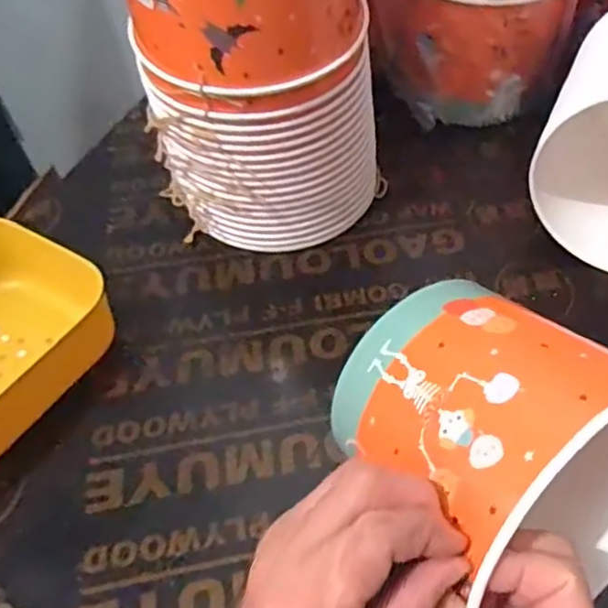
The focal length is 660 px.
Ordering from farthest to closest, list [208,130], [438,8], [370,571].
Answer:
1. [438,8]
2. [208,130]
3. [370,571]

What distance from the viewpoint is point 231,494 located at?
435mm

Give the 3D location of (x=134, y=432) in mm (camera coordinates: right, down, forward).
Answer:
(-109, 86, 468)

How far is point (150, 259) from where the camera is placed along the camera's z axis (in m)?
0.565

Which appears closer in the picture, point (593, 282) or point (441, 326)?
point (441, 326)

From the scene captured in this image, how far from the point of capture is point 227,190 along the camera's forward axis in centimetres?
51.0

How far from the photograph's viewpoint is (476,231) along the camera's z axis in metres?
0.541

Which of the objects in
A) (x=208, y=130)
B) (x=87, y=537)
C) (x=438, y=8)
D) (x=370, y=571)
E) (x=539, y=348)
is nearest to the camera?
(x=370, y=571)

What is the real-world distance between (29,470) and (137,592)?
0.114 m

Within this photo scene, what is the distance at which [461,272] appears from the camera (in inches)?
20.56

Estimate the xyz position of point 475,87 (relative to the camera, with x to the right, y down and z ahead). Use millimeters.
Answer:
(158, -198, 589)

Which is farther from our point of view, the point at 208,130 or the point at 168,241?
the point at 168,241

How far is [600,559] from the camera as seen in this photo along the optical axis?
0.358 m

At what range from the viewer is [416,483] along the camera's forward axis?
0.265 metres

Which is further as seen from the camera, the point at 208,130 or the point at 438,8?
the point at 438,8

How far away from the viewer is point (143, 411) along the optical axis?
18.78 inches

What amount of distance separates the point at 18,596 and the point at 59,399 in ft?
0.417

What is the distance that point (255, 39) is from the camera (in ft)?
1.357

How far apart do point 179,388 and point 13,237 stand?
0.179 m

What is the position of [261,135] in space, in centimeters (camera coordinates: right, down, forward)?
(-2.6, -11.6, 47.2)

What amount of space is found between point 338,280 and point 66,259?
204 millimetres

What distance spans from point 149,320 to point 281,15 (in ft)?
0.791

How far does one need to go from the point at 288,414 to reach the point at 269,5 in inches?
10.18
